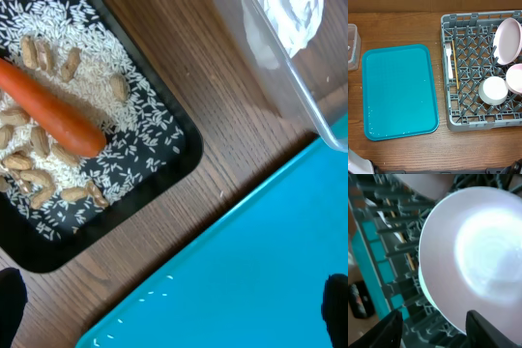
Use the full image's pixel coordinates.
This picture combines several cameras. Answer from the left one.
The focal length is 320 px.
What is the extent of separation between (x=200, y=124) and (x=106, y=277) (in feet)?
0.584

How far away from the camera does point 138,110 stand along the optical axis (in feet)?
0.890

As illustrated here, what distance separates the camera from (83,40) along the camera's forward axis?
25.5 cm

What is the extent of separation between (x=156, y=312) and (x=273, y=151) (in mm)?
201

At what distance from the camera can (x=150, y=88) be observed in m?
0.268

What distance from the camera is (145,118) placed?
0.897 ft

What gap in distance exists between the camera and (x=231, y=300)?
0.324 meters

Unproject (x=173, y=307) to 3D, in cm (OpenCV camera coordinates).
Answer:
(-0.1, 13.7, 32.3)

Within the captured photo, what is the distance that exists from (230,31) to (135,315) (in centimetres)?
28.7

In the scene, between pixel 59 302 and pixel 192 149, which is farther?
pixel 59 302

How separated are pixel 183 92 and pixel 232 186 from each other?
9.9 cm

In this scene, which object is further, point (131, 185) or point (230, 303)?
point (230, 303)

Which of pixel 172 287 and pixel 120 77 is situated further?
pixel 172 287

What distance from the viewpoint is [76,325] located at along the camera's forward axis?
0.327 m

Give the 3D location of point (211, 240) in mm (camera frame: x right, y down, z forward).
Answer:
(36, 65, 307)

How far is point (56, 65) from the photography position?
0.255 meters

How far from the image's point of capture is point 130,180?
0.287m

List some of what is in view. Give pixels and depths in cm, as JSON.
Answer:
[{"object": "teal tray", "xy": [329, 233], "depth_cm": 31.2}]
